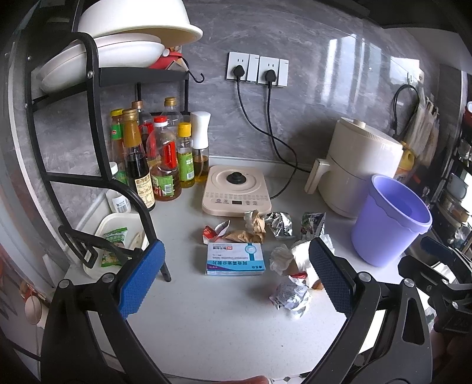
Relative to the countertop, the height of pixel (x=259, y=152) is 0.078 m.
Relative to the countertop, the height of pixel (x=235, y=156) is 0.057 m.
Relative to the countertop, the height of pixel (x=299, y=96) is 0.280 m.
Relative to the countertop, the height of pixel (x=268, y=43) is 0.432 m.
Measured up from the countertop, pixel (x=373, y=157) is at 0.198 m.
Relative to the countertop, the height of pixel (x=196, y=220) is 0.000 m.
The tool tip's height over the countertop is 0.198 m.
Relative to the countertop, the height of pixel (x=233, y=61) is 0.358 m.
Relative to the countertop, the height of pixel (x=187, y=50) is 0.394 m.
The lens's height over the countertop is 0.300 m.
